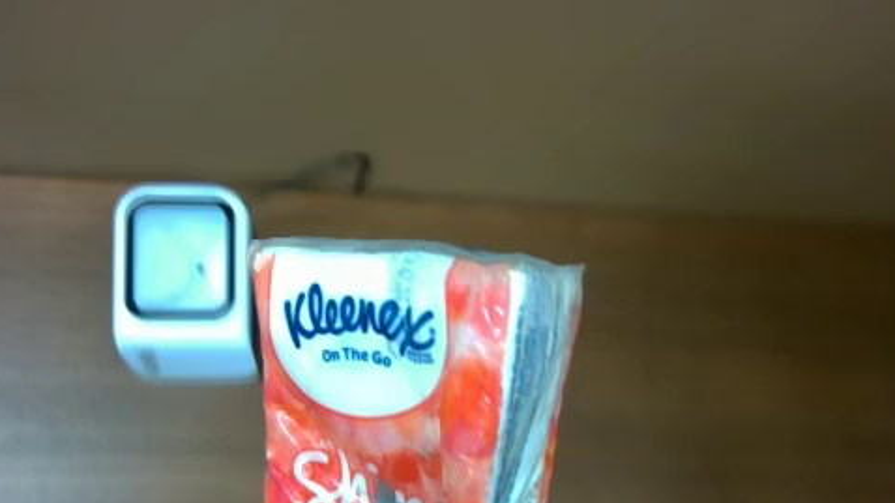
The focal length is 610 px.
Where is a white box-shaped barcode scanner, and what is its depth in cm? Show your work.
Position in the image: (184, 324)
Edge pixels: (185, 184), (185, 380)
Apparent size = 380 - 184 = 196 px
Real size ≈ 14.0 cm
Distance from the camera = focal length * real size / apparent size = 610 * 14.0 / 196 = 43.6 cm
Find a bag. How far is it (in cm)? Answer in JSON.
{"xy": [418, 330], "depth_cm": 8.9}
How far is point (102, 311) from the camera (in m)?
0.47
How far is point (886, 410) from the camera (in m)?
0.52
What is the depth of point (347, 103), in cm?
44.4
